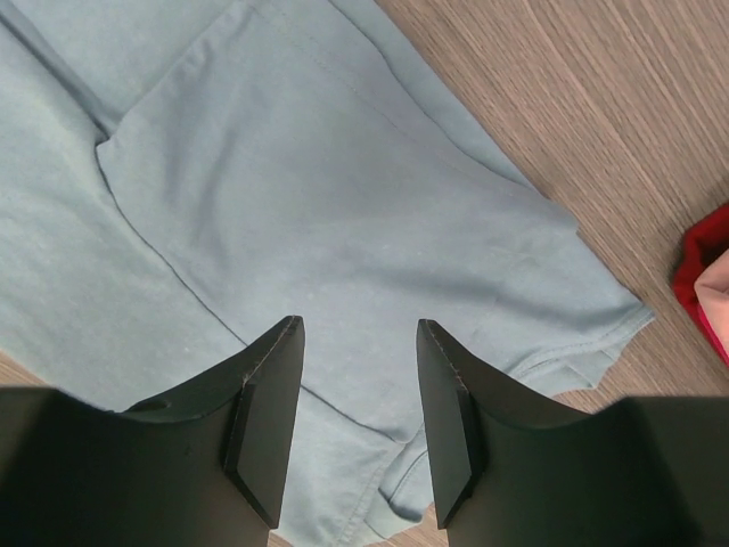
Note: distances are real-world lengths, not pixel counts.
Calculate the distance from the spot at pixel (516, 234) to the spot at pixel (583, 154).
0.055 m
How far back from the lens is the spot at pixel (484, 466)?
0.065 m
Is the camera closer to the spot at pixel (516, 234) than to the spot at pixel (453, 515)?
nope
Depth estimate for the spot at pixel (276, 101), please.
0.211 m
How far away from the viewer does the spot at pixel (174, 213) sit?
0.222 m
